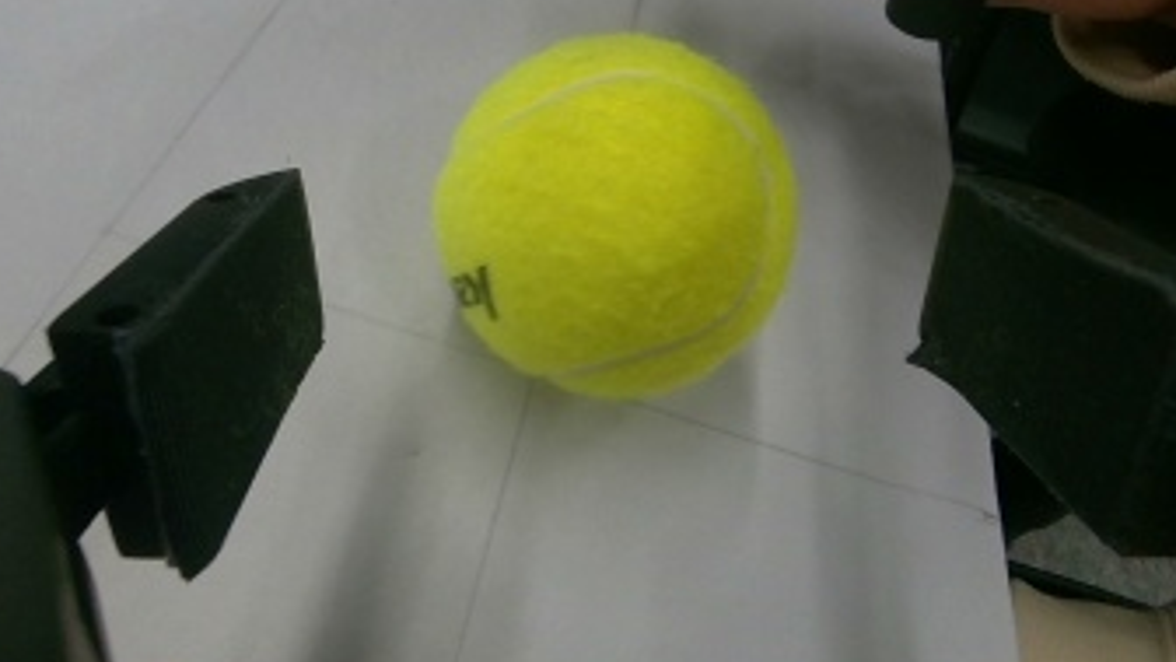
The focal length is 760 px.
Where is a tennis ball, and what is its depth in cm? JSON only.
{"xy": [617, 183], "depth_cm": 11.0}
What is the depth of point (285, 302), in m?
0.086
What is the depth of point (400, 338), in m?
0.155
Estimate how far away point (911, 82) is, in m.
0.250
